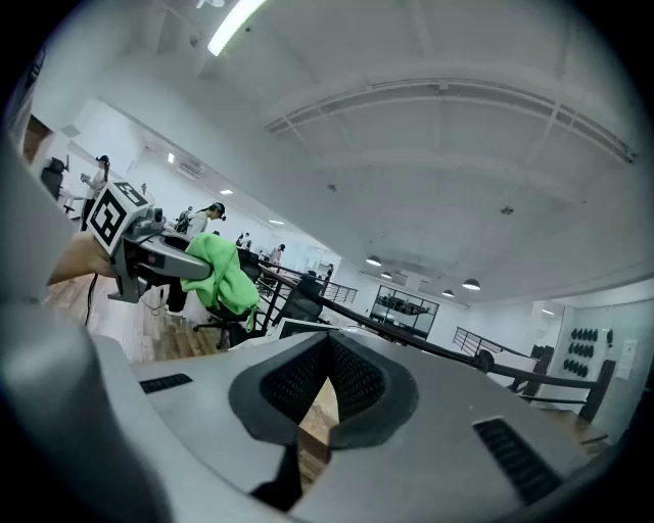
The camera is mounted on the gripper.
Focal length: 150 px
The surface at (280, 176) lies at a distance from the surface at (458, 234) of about 4.85m.
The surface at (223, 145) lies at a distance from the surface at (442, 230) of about 5.56m.
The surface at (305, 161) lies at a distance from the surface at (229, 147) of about 1.69m.
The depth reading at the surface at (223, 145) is 2.19m.
